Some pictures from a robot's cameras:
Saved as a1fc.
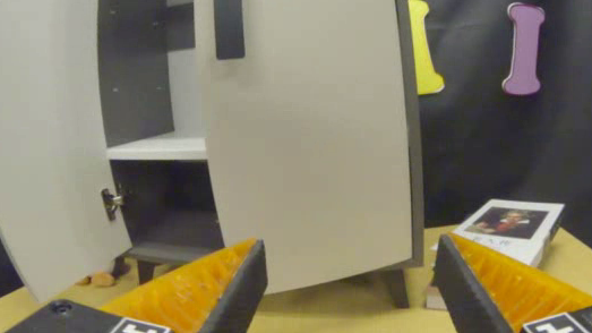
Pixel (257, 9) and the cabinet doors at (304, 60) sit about nine centimetres from each other.
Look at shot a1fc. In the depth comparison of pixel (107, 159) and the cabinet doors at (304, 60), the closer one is the cabinet doors at (304, 60).
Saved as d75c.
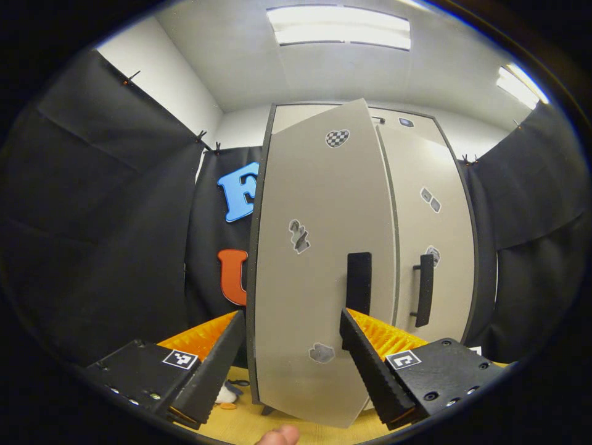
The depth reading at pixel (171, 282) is seventy-four centimetres.
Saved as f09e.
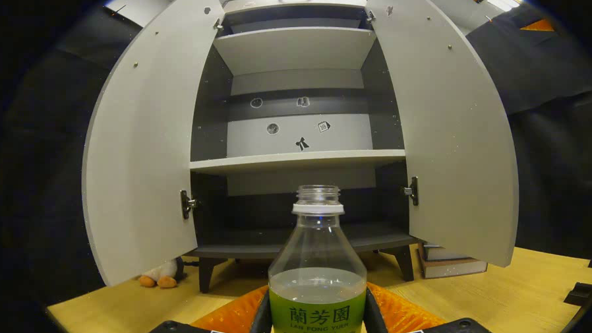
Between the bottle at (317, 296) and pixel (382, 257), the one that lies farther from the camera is pixel (382, 257).
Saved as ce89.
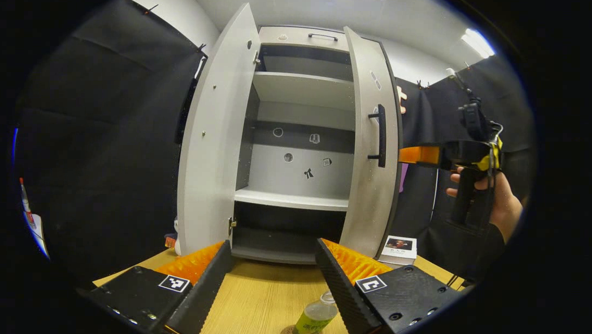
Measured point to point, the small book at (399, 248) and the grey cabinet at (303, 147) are sixty-eight centimetres apart.
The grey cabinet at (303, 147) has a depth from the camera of seventy-two centimetres.
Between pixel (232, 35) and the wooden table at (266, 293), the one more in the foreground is pixel (232, 35).
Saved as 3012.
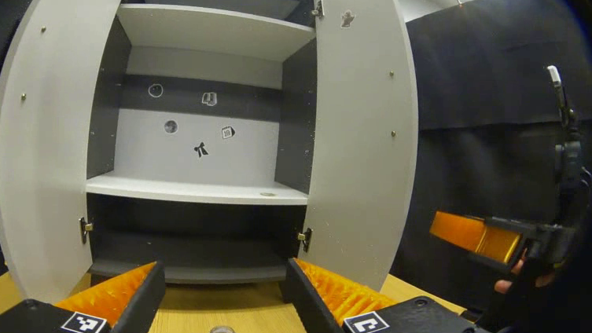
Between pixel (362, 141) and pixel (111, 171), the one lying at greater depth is pixel (111, 171).
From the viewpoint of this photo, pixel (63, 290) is twenty centimetres away.
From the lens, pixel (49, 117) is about nineteen centimetres away.
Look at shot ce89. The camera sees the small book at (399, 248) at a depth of sixty-one centimetres.
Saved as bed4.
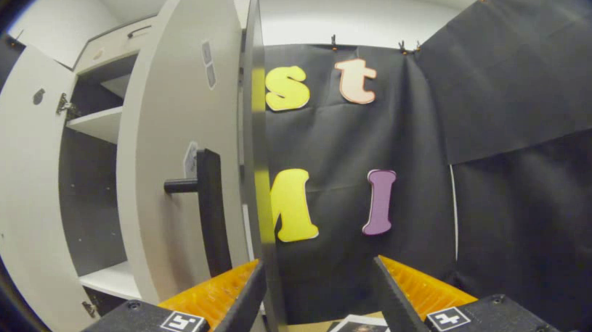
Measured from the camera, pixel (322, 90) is ninety-three centimetres away.
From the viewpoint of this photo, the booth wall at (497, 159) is sixty centimetres away.
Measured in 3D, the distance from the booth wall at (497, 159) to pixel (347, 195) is sixty centimetres.
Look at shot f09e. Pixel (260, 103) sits sixty-seven centimetres from the camera.
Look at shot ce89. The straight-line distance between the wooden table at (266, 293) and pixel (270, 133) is sixty-seven centimetres.
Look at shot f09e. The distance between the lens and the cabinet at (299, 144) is sixty-five centimetres.
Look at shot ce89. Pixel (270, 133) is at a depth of seventy-one centimetres.
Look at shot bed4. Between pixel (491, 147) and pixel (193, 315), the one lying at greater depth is pixel (491, 147).
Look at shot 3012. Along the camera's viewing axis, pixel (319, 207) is forty-eight centimetres out.
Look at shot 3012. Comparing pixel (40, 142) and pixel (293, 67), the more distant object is pixel (293, 67).
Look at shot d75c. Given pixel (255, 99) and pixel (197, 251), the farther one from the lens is pixel (255, 99).
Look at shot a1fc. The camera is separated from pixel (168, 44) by seventy-five centimetres.
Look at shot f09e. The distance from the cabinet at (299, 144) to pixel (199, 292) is fifty-five centimetres.
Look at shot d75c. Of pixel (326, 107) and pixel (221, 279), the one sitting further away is pixel (221, 279).
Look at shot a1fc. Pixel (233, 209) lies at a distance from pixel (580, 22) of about one hundred five centimetres.
